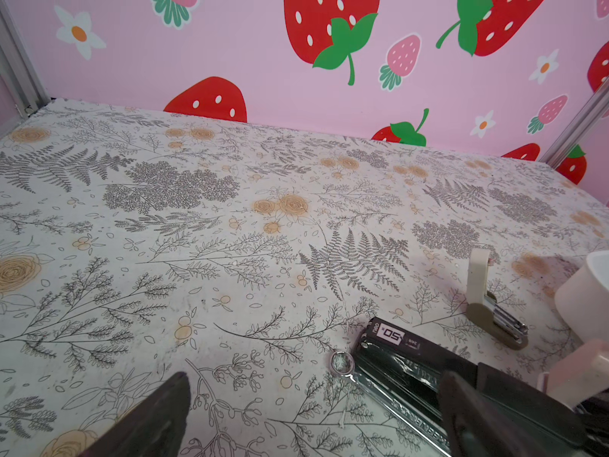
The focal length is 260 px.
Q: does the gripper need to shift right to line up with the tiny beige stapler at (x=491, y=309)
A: Yes.
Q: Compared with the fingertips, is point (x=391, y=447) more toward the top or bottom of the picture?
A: Bottom.
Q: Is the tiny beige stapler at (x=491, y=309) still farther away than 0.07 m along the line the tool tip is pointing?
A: Yes.
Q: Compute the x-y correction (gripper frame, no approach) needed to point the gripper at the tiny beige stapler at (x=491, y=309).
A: Right: 0.188 m; down: 0.094 m.
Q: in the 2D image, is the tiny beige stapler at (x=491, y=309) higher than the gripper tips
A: Yes.
